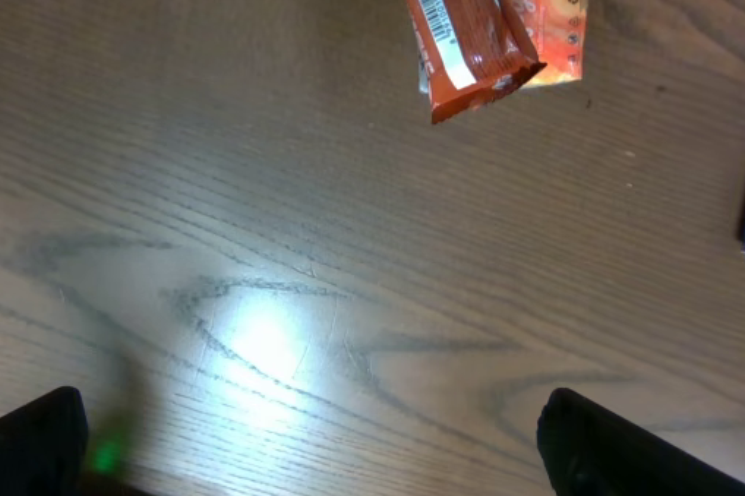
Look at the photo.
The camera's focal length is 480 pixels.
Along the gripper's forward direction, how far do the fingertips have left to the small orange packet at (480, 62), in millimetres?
Close to 144 millimetres.
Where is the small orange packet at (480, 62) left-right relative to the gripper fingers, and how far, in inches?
Close to 2.9 inches to the right.
